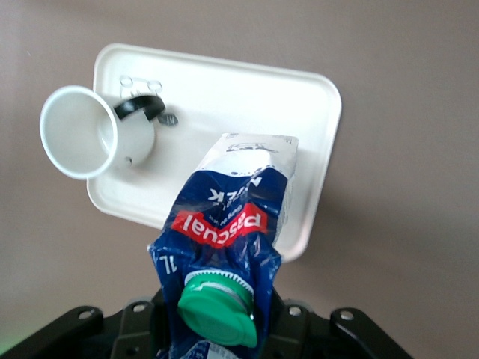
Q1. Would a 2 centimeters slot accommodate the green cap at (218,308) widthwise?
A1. No.

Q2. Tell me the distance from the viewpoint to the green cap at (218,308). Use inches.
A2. 4.3

